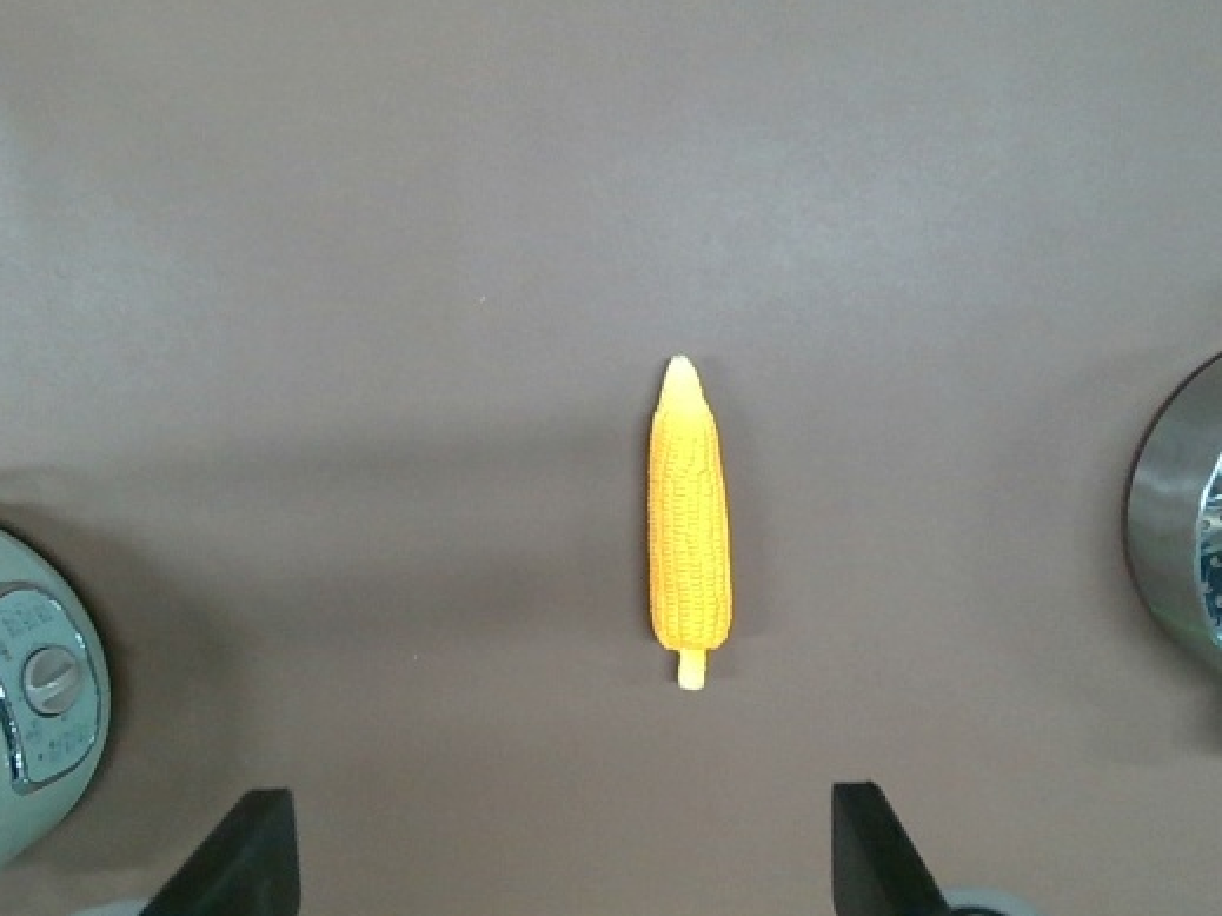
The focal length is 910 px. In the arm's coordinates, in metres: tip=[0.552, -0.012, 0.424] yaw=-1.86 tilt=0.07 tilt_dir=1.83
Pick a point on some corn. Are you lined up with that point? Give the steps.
Corn: at (686, 483)
Going straight down, the gripper lands at: (643, 458)
Gap right in the image ≈ 0.027 m
Gap up in the image ≈ -0.011 m
Image right, in the arm's axes = (cos(yaw), sin(yaw)) = (cos(-1.86), sin(-1.86)) = (-0.285, -0.958)
Image up, in the arm's axes = (-sin(yaw), cos(yaw)) = (0.958, -0.285)
Move = gap right × image right + gap up × image up = 0.027 × (-0.285, -0.958) + (-0.011) × (0.958, -0.285) = (-0.018, -0.023) m
Goal = tip + move = (0.552, -0.012) + (-0.018, -0.023) = (0.534, -0.035) m
Distance to move = √((-0.018)² + (-0.023)²) = 0.029 m
Lined up (within 0.02 m)? 0.029 ≥ 0.02, so no
